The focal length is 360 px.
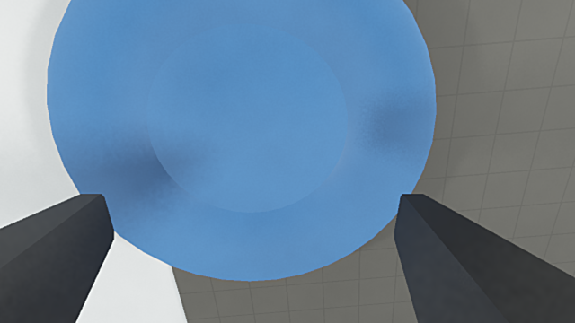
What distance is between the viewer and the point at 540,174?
0.18 m

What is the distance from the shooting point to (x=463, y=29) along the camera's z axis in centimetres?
14.8

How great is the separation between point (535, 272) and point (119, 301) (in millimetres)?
214

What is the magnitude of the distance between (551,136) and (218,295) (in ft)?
0.63

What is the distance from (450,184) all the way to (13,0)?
20.7 cm

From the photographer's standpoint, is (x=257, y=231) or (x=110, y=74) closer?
(x=110, y=74)

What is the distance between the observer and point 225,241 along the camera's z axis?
7.05 inches

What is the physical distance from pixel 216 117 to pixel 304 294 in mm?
119

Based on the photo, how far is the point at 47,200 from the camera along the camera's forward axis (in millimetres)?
179

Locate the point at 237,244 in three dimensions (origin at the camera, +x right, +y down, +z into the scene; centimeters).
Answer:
(-2.5, 4.2, 18.0)

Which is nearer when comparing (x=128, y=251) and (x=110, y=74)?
(x=110, y=74)

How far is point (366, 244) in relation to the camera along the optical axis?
0.645 ft

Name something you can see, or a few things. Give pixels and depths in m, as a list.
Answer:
- plate (243, 126): 0.159 m

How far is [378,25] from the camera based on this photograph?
134 millimetres

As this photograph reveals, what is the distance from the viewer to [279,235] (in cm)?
17.9

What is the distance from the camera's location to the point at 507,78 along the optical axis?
0.16 m

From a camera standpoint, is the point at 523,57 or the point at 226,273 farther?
the point at 226,273

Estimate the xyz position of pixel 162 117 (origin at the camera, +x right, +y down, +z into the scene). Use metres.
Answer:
(-0.055, -0.019, 0.156)
